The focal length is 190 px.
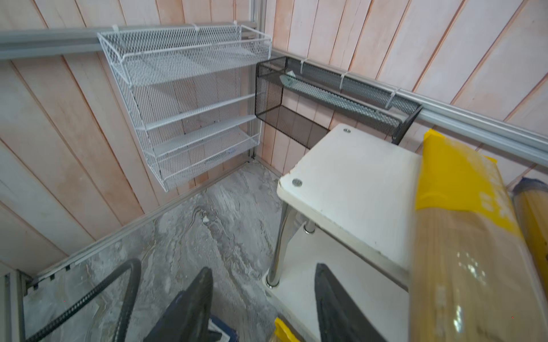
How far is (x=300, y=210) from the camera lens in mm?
217

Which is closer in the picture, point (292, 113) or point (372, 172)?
point (372, 172)

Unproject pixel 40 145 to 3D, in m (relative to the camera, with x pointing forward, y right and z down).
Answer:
(0.383, -0.441, -0.041)

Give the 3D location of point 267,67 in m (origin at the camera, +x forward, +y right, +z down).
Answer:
(0.441, 0.017, -0.216)

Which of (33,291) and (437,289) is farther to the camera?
(33,291)

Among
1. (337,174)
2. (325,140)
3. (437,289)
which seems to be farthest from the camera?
(325,140)

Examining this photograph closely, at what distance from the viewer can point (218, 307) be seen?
427mm

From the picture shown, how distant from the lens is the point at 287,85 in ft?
1.400

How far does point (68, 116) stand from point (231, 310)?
1.691 ft

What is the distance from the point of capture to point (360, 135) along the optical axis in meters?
0.316

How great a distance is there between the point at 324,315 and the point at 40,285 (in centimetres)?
66.5

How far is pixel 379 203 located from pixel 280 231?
0.130 metres

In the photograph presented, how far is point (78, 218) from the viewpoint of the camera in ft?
1.639

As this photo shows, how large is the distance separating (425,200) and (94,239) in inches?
30.07

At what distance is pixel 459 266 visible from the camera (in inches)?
5.64

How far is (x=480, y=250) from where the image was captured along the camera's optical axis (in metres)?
0.149

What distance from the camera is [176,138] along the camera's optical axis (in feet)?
1.797

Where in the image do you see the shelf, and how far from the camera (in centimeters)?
(350, 177), 24.0 centimeters
